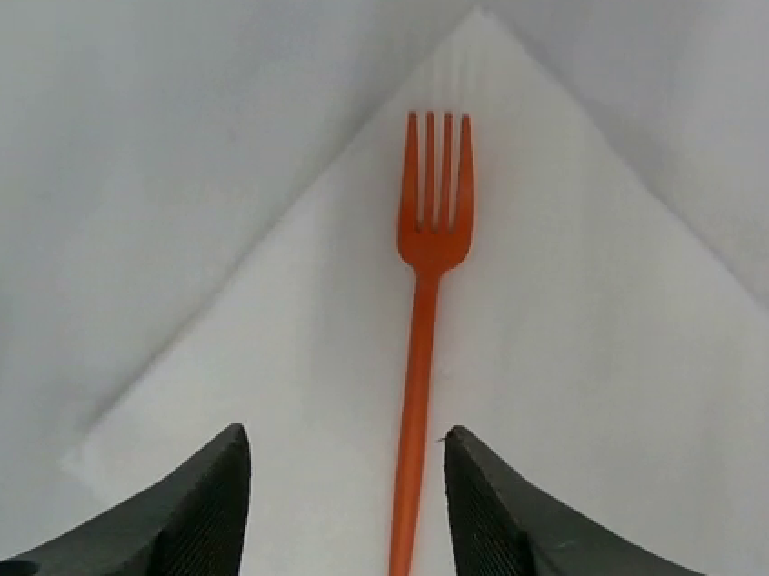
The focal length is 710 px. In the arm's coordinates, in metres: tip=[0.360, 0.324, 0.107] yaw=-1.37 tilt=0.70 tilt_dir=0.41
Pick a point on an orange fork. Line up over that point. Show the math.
Orange fork: pixel (419, 371)
Going straight down, the gripper lands at: (403, 348)
Gap right in the picture ≈ 0.005 m
Gap up in the picture ≈ -0.008 m
Picture right, in the arm's axes = (cos(yaw), sin(yaw)) = (cos(-1.37), sin(-1.37)) = (0.199, -0.980)
Picture up, in the arm's axes = (-sin(yaw), cos(yaw)) = (0.980, 0.199)
Move = gap right · picture right + gap up · picture up = 0.005 · (0.199, -0.980) + (-0.008) · (0.980, 0.199) = (-0.007, -0.006) m
Target = tip + move = (0.360, 0.324) + (-0.007, -0.006) = (0.353, 0.318) m
Length of the move = √((-0.007)² + (-0.006)²) = 0.009 m
Lined up to begin with (within 0.02 m)? 0.009 < 0.02, so yes
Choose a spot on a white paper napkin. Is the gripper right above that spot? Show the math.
White paper napkin: pixel (620, 371)
Going straight down, the gripper lands at: (403, 348)
Gap right in the picture ≈ 0.071 m
Gap up in the picture ≈ -0.006 m
Picture right, in the arm's axes = (cos(yaw), sin(yaw)) = (cos(-1.37), sin(-1.37)) = (0.199, -0.980)
Picture up, in the arm's axes = (-sin(yaw), cos(yaw)) = (0.980, 0.199)
Move = gap right · picture right + gap up · picture up = 0.071 · (0.199, -0.980) + (-0.006) · (0.980, 0.199) = (0.008, -0.071) m
Target = tip + move = (0.360, 0.324) + (0.008, -0.071) = (0.368, 0.253) m
Length of the move = √(0.008² + (-0.071)²) = 0.071 m
Lined up (within 0.02 m)? 0.071 ≥ 0.02, so no
